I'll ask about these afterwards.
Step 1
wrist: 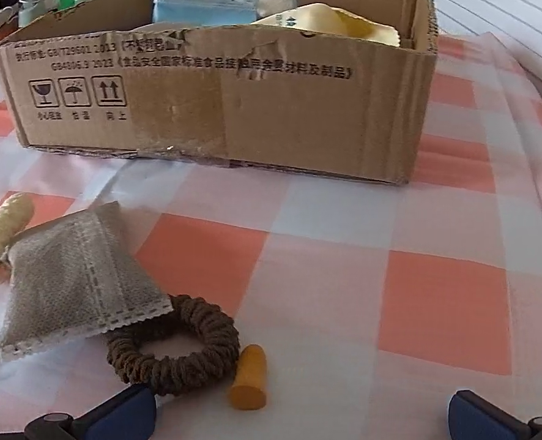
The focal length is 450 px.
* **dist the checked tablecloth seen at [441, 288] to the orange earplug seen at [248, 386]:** 9 cm
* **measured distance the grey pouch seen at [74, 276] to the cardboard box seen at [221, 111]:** 11 cm
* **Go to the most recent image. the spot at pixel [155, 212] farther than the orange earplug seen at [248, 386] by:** 9 cm
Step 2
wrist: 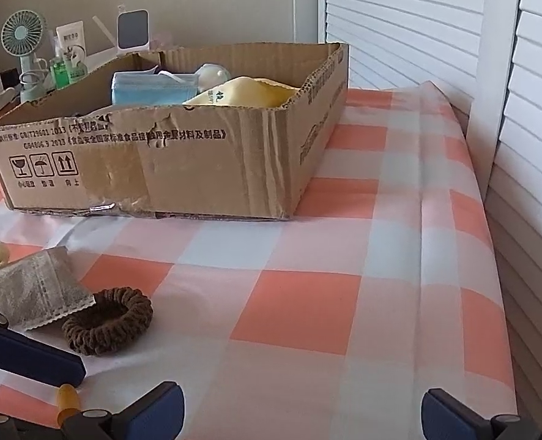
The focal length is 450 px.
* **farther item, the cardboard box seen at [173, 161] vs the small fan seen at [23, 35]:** The small fan
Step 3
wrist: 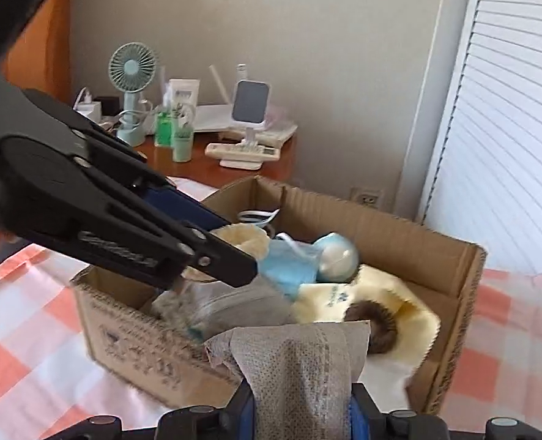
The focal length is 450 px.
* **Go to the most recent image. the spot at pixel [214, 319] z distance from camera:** 33 cm
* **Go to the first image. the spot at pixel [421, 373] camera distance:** 15 cm
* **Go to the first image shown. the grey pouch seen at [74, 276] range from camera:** 16 cm
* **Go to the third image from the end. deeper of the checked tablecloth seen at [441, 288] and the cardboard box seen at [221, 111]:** The cardboard box
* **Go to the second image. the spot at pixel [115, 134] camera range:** 28 cm
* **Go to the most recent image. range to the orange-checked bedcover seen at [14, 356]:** 33 cm
